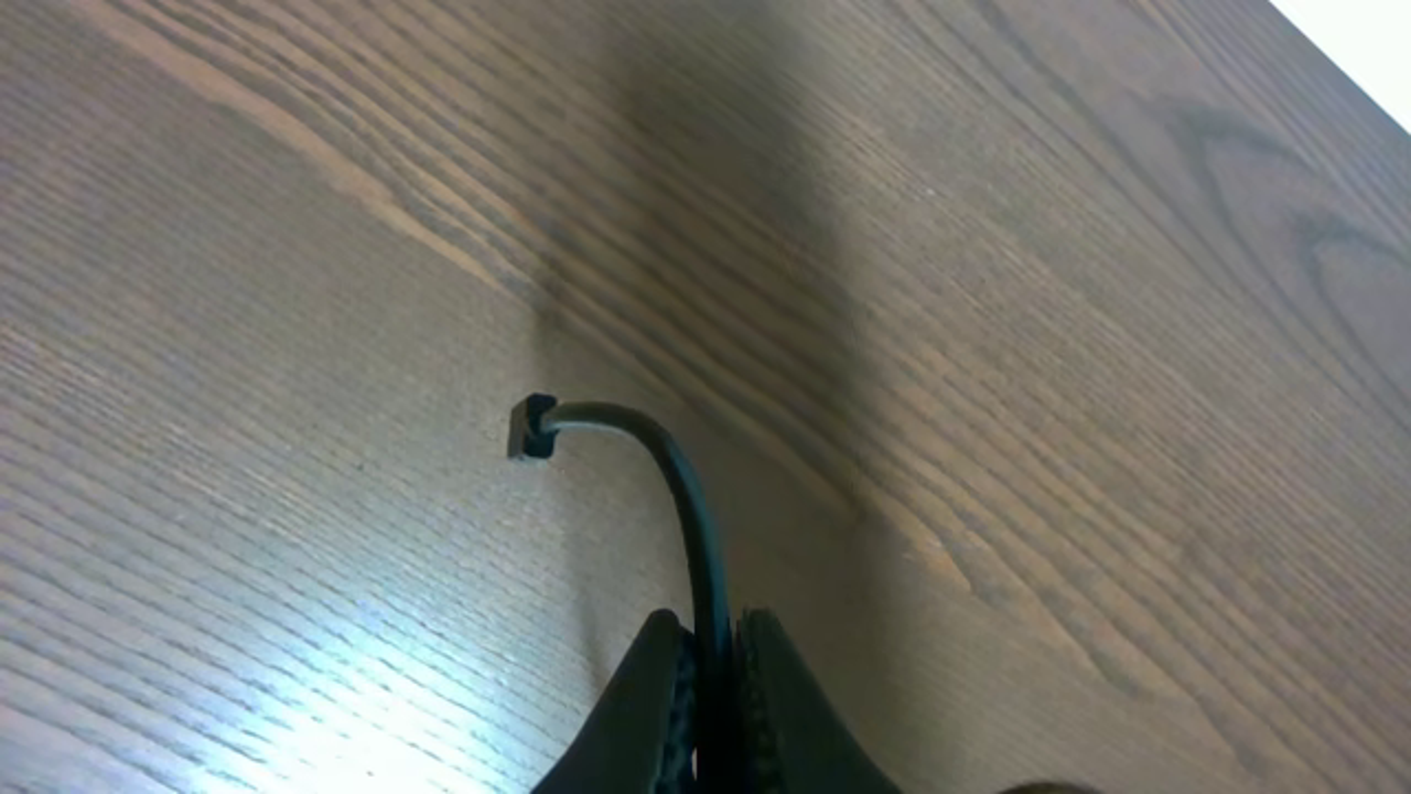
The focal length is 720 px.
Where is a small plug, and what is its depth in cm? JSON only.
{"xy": [532, 442], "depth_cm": 24.6}
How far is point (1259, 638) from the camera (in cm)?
33.3
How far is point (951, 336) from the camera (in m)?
0.300
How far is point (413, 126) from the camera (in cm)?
24.6
